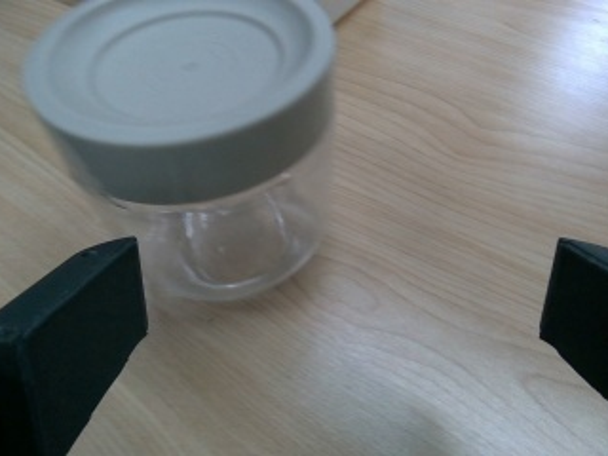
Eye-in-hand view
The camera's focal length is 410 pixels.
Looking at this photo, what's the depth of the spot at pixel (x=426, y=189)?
Around 0.188 m.
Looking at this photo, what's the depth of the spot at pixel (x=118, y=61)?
Around 0.113 m.
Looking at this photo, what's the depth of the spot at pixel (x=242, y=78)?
Around 0.107 m.
